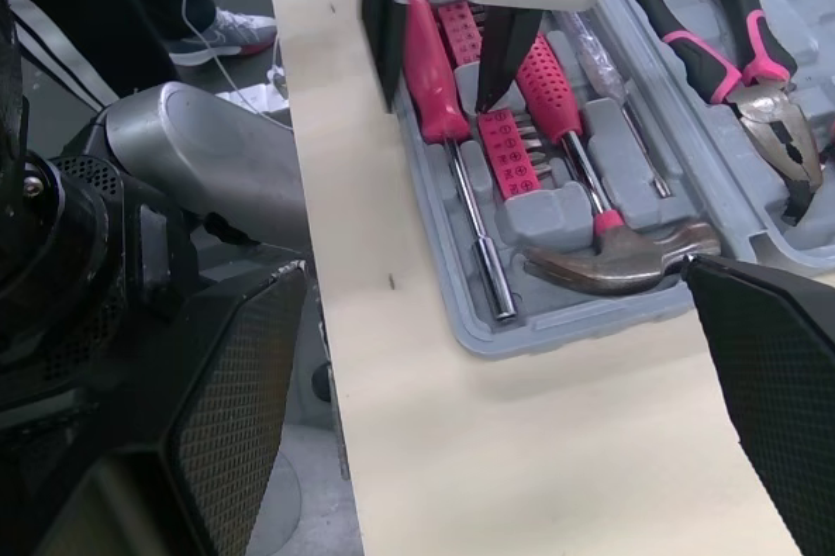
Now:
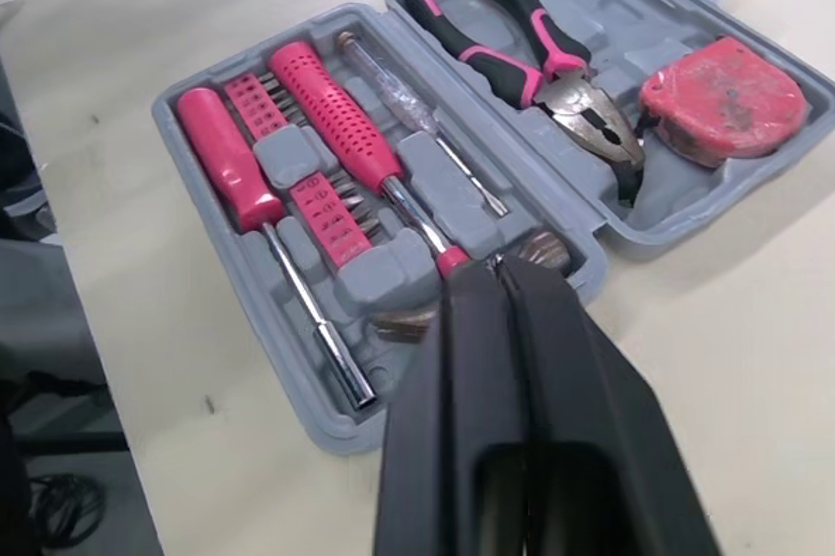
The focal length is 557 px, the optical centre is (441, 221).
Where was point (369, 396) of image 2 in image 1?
[510, 312]
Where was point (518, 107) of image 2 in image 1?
[709, 101]
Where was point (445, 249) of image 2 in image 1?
[605, 211]
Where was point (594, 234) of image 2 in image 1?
[751, 239]
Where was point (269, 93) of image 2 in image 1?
[477, 25]
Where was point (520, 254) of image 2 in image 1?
[673, 234]
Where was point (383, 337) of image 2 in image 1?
[526, 269]
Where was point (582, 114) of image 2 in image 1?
[770, 125]
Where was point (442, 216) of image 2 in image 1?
[610, 180]
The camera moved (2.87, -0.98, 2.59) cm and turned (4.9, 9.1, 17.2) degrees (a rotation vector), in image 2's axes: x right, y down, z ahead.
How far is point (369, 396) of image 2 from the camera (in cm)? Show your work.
In image 1: (510, 312)
Lens distortion: small
Without the rotation = (510, 312) rotated by (-4.9, -9.1, -17.2) degrees = (454, 348)
Disparity in x = 454 - 369 = 85 px
Pixels from centre = 454 - 441 = 13 px
Depth = (focal length · move right - pixels from centre · move ahead) / disparity = (557 · 2.87 - 13 · 2.59) / 85 = (1598.59 - 33.67) / 85 = 1564.92 / 85 = 18.4 cm
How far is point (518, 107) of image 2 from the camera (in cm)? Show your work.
In image 1: (709, 101)
Lens distortion: small
Without the rotation = (709, 101) rotated by (-4.9, -9.1, -17.2) degrees = (568, 99)
Disparity in x = 568 - 518 = 50 px
Pixels from centre = 568 - 441 = 127 px
Depth = (focal length · move right - pixels from centre · move ahead) / disparity = (557 · 2.87 - 127 · 2.59) / 50 = (1598.59 - 328.93) / 50 = 1269.66 / 50 = 25.4 cm
